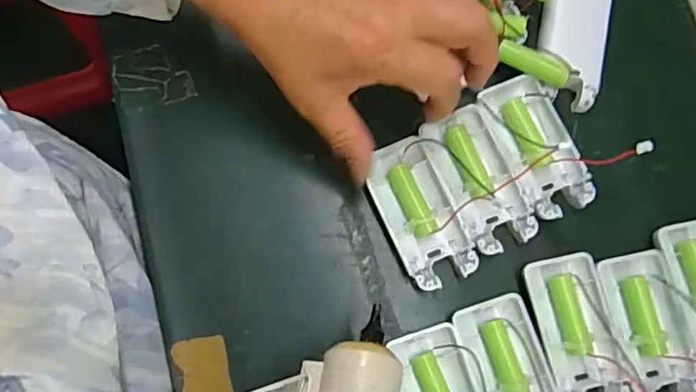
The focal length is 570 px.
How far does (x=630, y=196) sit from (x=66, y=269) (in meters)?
0.35

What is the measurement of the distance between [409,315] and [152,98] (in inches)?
8.83

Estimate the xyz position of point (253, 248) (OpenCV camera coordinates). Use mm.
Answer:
(-62, 35, 363)

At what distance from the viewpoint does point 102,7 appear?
0.34m

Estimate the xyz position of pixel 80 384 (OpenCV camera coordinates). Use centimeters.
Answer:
(-13.2, 9.3, 26.9)

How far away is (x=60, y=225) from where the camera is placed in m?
0.26

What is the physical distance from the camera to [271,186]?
375 mm

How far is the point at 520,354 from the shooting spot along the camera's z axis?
34.8cm

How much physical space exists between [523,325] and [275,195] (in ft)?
0.58

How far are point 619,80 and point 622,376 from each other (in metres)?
0.20

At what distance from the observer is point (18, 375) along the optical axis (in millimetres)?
262

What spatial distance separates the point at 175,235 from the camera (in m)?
0.36

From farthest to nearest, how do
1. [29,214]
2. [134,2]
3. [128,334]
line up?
[128,334] > [134,2] > [29,214]

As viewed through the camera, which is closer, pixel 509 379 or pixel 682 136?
pixel 509 379

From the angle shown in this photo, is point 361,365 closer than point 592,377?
Yes

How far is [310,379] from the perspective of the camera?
27.6 cm

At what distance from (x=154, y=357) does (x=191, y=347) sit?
50 mm

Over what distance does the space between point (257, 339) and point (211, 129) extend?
143 mm

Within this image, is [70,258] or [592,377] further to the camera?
[592,377]

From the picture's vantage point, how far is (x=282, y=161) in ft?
1.25

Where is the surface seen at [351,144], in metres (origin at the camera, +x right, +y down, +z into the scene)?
(0.001, -0.029, 0.334)

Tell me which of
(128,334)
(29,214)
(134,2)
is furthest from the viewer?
(128,334)

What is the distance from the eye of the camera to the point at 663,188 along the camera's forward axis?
15.39 inches
